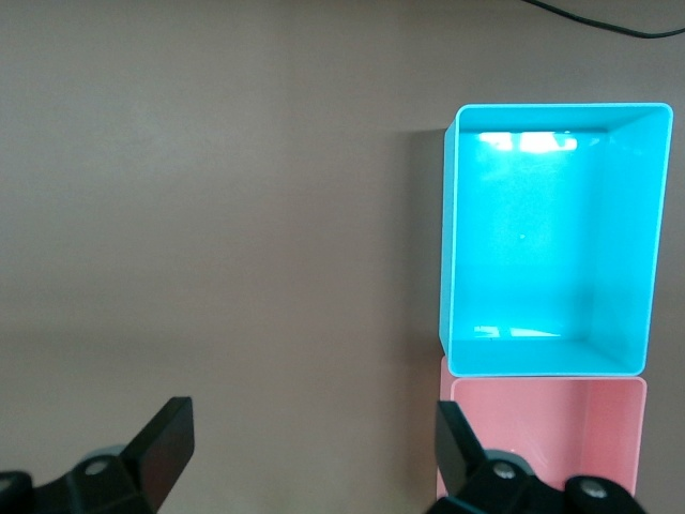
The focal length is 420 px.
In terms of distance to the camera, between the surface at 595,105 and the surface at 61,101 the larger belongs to the surface at 61,101.
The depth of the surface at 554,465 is 62.9 cm.
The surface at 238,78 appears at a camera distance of 55.2 cm.
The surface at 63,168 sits 57.4 cm from the camera.
